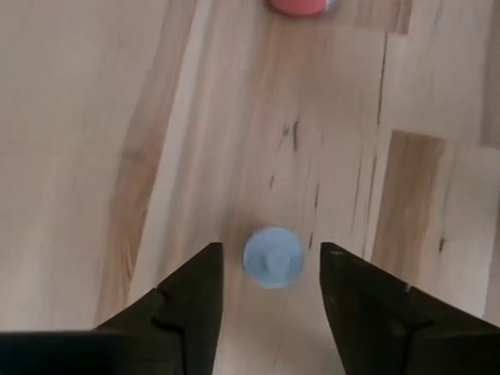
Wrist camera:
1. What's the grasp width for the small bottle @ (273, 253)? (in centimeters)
2.1 cm
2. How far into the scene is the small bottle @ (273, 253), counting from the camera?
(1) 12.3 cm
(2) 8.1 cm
1
